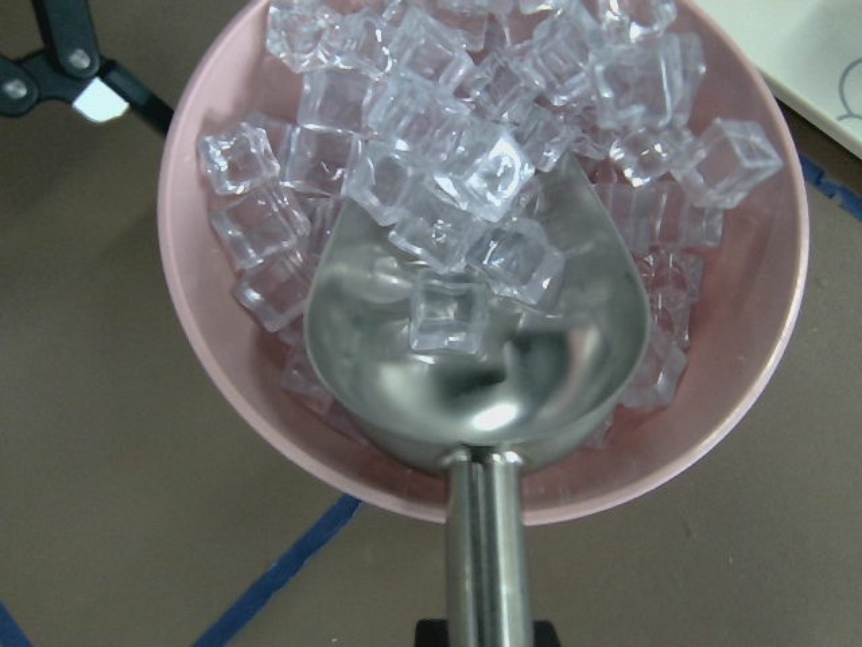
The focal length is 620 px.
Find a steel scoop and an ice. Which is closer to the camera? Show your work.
Steel scoop: at (486, 417), depth ≈ 14.9 cm
Ice: at (447, 303), depth ≈ 17.0 cm
Comparison: 14.9 < 17.0
Closer: steel scoop
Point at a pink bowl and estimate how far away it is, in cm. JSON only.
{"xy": [744, 317], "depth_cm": 20.3}
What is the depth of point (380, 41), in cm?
20.1
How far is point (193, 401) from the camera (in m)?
0.286
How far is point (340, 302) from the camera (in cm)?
17.1
